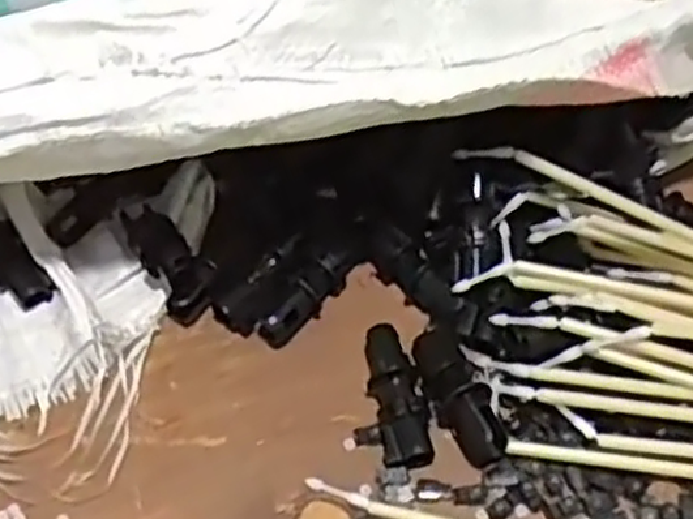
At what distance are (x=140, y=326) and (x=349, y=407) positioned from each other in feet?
0.366

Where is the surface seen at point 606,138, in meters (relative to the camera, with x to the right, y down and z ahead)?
(0.125, -0.058, 0.463)

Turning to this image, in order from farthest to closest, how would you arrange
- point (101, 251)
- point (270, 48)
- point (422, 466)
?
point (101, 251)
point (422, 466)
point (270, 48)

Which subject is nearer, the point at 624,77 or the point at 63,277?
the point at 624,77

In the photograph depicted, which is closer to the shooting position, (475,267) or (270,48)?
(270,48)

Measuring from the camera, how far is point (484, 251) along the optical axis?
17.98 inches

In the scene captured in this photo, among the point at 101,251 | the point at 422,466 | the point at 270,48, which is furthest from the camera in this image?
the point at 101,251

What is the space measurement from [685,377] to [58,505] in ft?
0.943

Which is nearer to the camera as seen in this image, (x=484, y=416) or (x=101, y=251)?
(x=484, y=416)

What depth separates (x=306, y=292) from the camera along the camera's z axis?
0.464m

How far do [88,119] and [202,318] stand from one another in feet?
0.461

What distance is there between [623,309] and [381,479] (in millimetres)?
135

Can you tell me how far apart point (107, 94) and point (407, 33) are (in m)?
0.127

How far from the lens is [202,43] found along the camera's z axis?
0.381m

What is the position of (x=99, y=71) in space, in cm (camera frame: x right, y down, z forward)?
(-9.8, -7.5, 37.8)

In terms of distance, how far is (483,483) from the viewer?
1.399 ft

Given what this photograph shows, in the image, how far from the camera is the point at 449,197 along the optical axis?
473mm

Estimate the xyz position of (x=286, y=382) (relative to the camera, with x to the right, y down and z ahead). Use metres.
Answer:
(-0.029, 0.059, 0.460)

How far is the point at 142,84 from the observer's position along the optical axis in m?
0.377

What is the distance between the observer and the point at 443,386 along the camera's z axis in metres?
0.442

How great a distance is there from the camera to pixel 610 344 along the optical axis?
436mm

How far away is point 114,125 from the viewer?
0.373m

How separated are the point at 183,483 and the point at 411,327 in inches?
5.25
